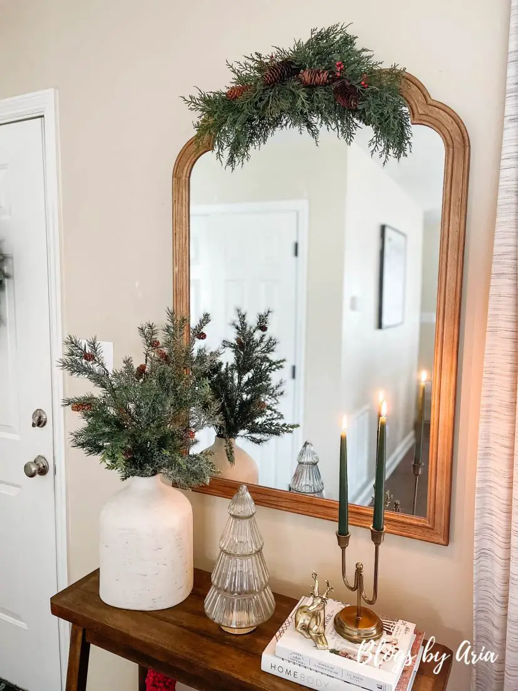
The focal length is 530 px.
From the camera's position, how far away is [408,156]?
1.14 meters

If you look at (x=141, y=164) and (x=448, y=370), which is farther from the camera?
(x=141, y=164)

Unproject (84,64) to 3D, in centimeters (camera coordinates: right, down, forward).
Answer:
(-52, -83, 156)

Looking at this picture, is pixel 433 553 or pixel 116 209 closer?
pixel 433 553

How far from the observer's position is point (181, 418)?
1221 millimetres

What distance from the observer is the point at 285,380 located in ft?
4.35

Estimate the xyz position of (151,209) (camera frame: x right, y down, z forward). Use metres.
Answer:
(-0.30, -0.38, 1.48)

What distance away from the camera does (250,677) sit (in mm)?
1018

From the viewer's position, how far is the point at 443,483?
44.9 inches

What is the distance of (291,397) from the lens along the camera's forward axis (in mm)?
1319

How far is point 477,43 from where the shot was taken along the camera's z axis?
3.51 ft

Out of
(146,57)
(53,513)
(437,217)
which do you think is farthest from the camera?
(53,513)

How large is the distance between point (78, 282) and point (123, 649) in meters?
1.02

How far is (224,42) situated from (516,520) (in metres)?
1.28

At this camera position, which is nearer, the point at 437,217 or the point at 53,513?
the point at 437,217

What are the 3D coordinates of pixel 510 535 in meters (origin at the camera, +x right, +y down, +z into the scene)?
(0.50, 0.37, 1.04)

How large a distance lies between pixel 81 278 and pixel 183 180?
486 millimetres

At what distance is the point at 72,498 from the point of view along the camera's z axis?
1.73 metres

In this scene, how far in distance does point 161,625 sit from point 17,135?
1529 mm

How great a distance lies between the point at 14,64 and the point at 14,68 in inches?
0.5

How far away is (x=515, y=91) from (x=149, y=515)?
1.16m

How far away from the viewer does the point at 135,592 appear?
1.22 meters

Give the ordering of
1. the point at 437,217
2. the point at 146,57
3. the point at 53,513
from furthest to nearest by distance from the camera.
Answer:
the point at 53,513
the point at 146,57
the point at 437,217
